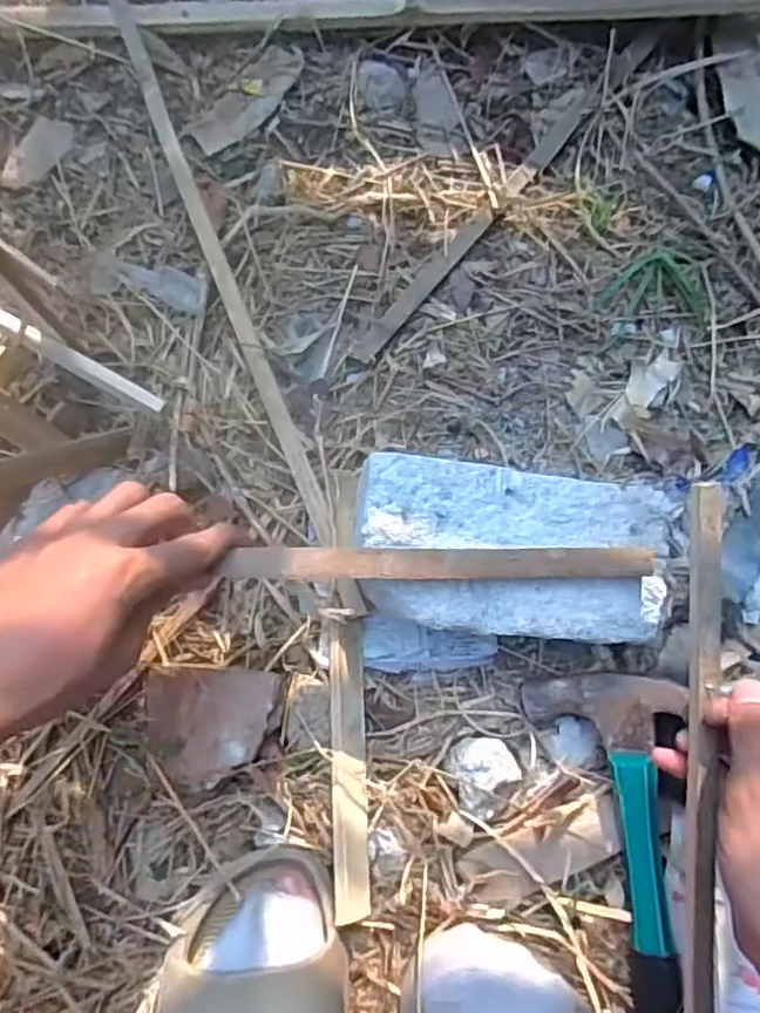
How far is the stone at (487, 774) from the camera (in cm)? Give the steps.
Opposite edges: (460, 740), (497, 814)
Physical size ≈ 5.3 cm
Size in the image = √((497 − 460)² + (814 − 740)²) = 83 px
Focal length ≈ 690 px
Depth = focal length × physical size ÷ size in the image = 690 × 5.3 ÷ 83 = 44.1 cm
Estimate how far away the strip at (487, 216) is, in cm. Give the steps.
Opposite edges: (652, 32), (356, 360)
Physical size ≈ 33.2 cm
Size in the image = √((652 − 356)² + (360 − 32)²) = 442 px
Depth = focal length × physical size ÷ size in the image = 690 × 33.2 ÷ 442 = 51.8 cm
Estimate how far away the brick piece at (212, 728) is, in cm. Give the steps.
Opposite edges: (143, 695), (281, 695)
Physical size ≈ 8.6 cm
Size in the image = 281 − 143 = 138 px
Depth = focal length × physical size ÷ size in the image = 690 × 8.6 ÷ 138 = 43.0 cm
